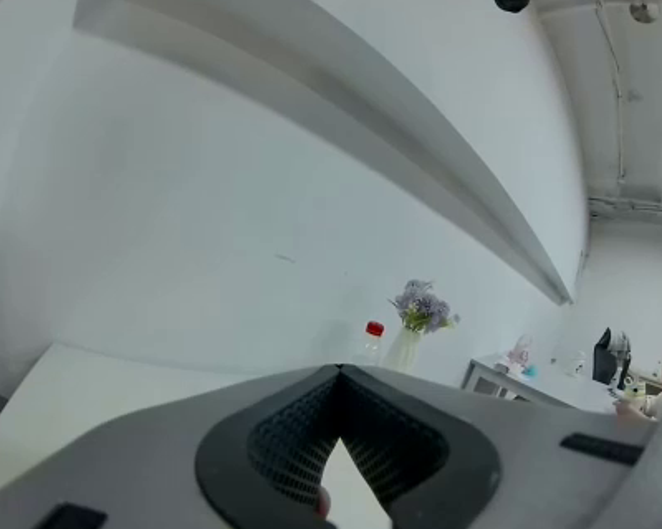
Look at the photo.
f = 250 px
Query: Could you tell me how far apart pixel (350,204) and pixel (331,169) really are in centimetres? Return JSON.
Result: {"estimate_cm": 9.7}
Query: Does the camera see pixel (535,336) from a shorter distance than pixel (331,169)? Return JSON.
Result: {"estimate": false}
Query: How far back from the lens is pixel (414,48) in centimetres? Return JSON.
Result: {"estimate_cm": 41.2}
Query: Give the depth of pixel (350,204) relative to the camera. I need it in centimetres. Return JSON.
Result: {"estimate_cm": 59.8}
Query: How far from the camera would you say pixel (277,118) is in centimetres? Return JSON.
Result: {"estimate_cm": 45.9}
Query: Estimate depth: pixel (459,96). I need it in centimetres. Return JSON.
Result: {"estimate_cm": 51.8}
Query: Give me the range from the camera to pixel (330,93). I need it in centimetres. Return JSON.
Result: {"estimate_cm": 50.2}
